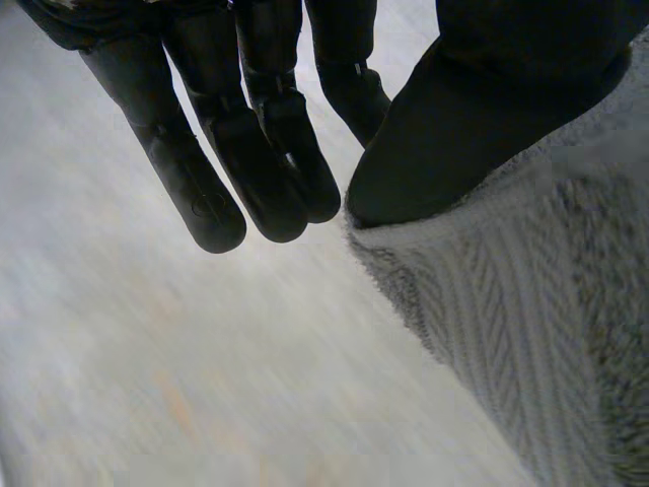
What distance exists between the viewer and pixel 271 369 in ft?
1.744

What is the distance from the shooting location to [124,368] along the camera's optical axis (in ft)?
1.809

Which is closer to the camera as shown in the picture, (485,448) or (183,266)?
(485,448)

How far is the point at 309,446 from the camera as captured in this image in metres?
0.489

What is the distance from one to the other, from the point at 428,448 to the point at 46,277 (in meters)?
0.617

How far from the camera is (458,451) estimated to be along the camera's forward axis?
1.556ft

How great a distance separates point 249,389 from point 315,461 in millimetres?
122

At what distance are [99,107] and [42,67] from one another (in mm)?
206

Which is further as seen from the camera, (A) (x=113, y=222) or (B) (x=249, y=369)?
(A) (x=113, y=222)

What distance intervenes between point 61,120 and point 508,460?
922mm

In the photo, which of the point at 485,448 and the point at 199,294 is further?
the point at 199,294

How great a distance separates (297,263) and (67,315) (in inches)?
14.02

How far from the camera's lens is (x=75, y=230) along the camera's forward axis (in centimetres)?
65.1

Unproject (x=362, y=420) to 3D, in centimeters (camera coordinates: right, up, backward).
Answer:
(4.6, -21.8, -49.8)

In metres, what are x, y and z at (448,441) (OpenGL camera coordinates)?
(0.150, -0.237, -0.480)

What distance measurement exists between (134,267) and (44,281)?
0.150m

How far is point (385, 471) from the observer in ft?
1.545

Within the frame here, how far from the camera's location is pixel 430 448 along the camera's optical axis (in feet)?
1.568

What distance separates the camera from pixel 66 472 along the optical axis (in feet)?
1.651

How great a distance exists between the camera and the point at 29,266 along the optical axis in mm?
636

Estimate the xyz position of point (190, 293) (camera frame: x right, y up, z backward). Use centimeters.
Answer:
(-20.0, -6.9, -58.7)
